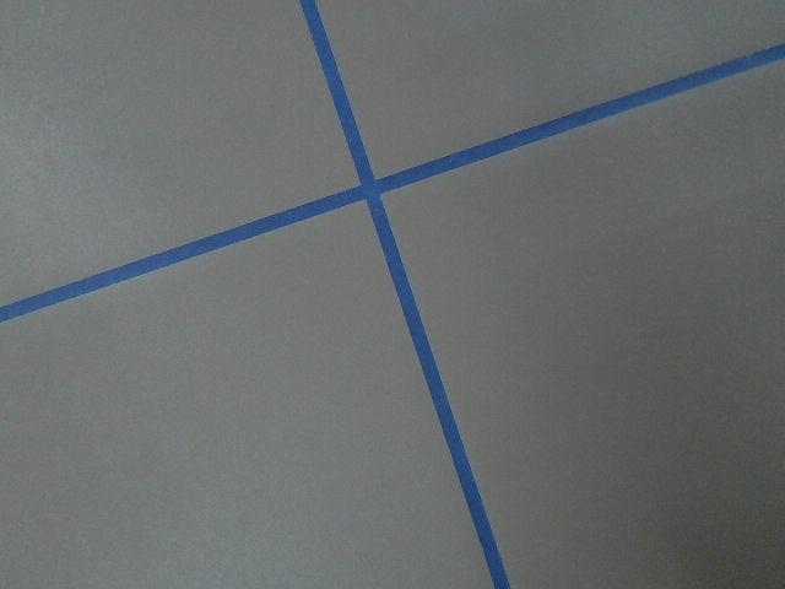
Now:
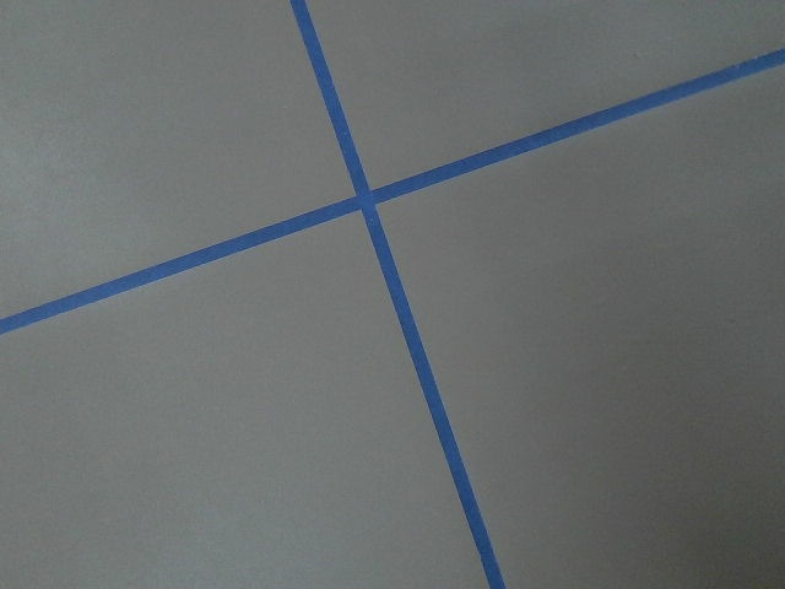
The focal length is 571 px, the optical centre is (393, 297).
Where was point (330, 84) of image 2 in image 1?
[335, 70]
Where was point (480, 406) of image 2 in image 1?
[484, 399]
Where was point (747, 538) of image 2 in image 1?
[750, 532]
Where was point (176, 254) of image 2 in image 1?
[177, 243]
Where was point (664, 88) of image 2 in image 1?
[673, 78]
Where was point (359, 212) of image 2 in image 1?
[364, 202]
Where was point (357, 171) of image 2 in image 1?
[361, 159]
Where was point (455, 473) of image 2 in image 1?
[458, 465]
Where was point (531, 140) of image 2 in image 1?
[539, 130]
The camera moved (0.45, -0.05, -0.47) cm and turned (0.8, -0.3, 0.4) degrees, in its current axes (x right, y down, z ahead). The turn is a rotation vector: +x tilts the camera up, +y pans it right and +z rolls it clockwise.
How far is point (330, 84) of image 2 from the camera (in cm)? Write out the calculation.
Match in image 1: (335, 70)
Lens distortion: small
With the camera's turn undone = (335, 70) rotated by (-0.8, 0.3, -0.4) degrees = (337, 80)
Disparity in x = 337 - 330 = 7 px, too small to triangulate
Depth by eye ~ 39.4 cm
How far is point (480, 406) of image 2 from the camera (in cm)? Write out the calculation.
Match in image 1: (484, 399)
Lens distortion: small
With the camera's turn undone = (484, 399) rotated by (-0.8, 0.3, -0.4) degrees = (488, 407)
Disparity in x = 488 - 480 = 8 px, too small to triangulate
Depth by eye ~ 39.1 cm
